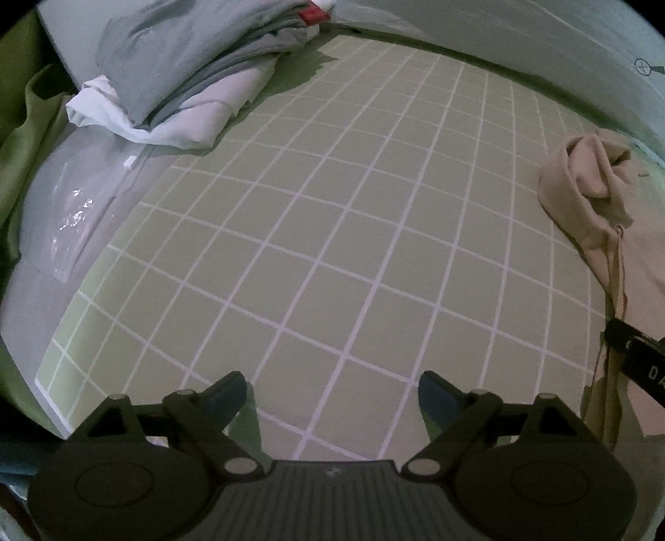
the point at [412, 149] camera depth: 0.234 m
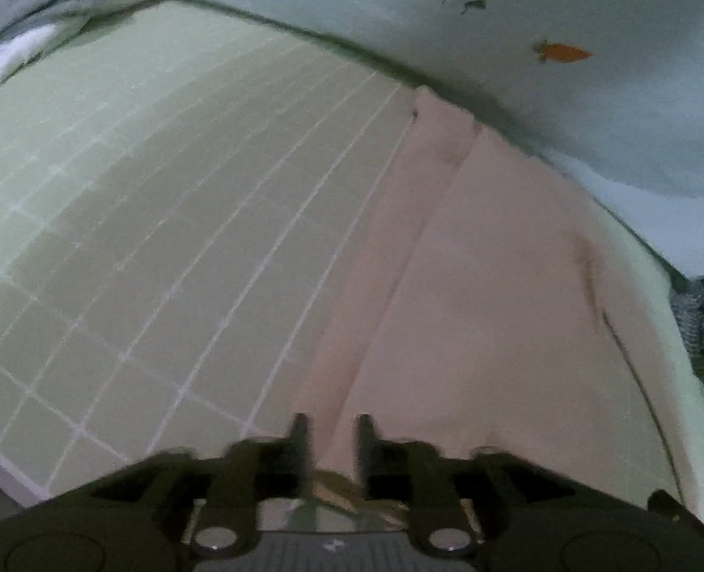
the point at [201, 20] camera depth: 0.465 m
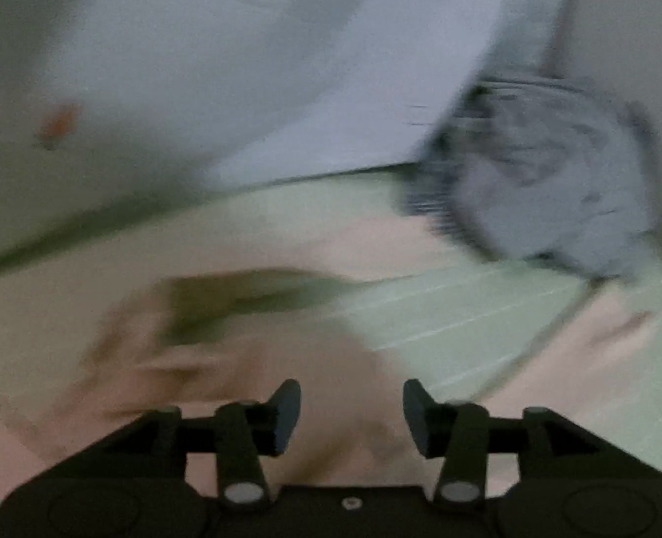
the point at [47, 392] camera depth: 0.220 m
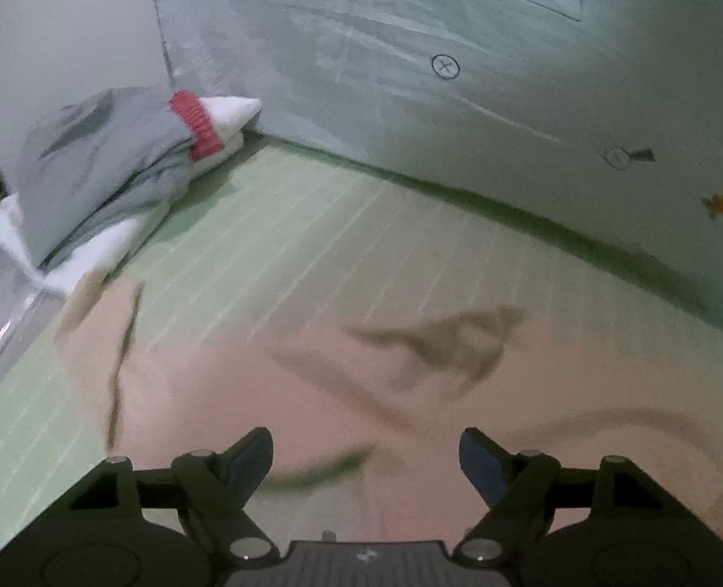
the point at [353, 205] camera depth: 0.458 m
